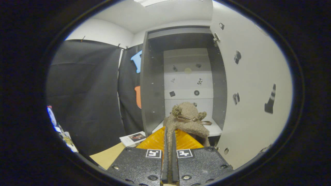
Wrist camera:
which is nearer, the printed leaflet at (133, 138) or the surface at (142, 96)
surface at (142, 96)
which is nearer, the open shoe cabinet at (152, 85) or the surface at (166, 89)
open shoe cabinet at (152, 85)
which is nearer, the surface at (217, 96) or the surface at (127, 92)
surface at (217, 96)
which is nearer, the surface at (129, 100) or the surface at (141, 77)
surface at (141, 77)
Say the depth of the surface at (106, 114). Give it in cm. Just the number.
78.8
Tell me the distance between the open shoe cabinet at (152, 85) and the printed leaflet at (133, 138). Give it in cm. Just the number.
51.8
